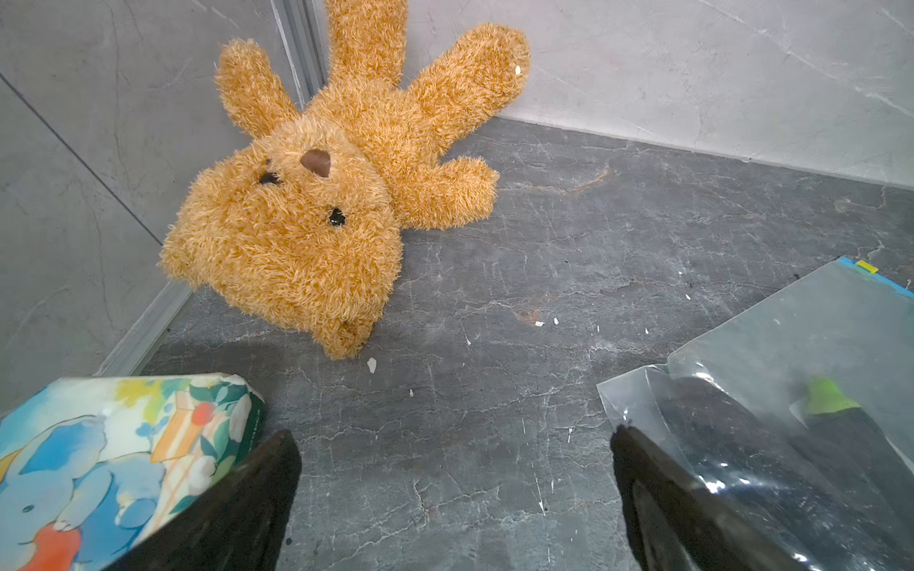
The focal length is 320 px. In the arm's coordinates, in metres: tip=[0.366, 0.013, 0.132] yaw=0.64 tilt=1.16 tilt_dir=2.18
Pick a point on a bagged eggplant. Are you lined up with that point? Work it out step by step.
Bagged eggplant: pixel (731, 426)
Going straight down, the gripper lands at: (445, 501)
Offset right in the picture ≈ 0.191 m
Offset up in the picture ≈ 0.039 m
Picture right, in the arm's axes = (cos(yaw), sin(yaw)) = (cos(0.64), sin(0.64)) = (0.802, 0.597)
Picture up, in the arm's axes = (-sin(yaw), cos(yaw)) = (-0.597, 0.802)
Move = offset right × picture right + offset up × picture up = 0.191 × (0.802, 0.597) + 0.039 × (-0.597, 0.802) = (0.130, 0.145) m
Target = tip + move = (0.366, 0.013) + (0.130, 0.145) = (0.496, 0.158) m
Distance to move = √(0.130² + 0.145²) = 0.195 m
Lined up (within 0.02 m)? 0.195 ≥ 0.02, so no
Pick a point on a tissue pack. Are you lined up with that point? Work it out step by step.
Tissue pack: pixel (99, 446)
Going straight down, the gripper lands at: (445, 501)
Offset right in the picture ≈ -0.153 m
Offset up in the picture ≈ 0.013 m
Picture right, in the arm's axes = (cos(yaw), sin(yaw)) = (cos(0.64), sin(0.64)) = (0.802, 0.597)
Picture up, in the arm's axes = (-sin(yaw), cos(yaw)) = (-0.597, 0.802)
Move = offset right × picture right + offset up × picture up = -0.153 × (0.802, 0.597) + 0.013 × (-0.597, 0.802) = (-0.130, -0.081) m
Target = tip + move = (0.366, 0.013) + (-0.130, -0.081) = (0.236, -0.068) m
Distance to move = √((-0.130)² + (-0.081)²) = 0.153 m
Lined up (within 0.02 m)? 0.153 ≥ 0.02, so no
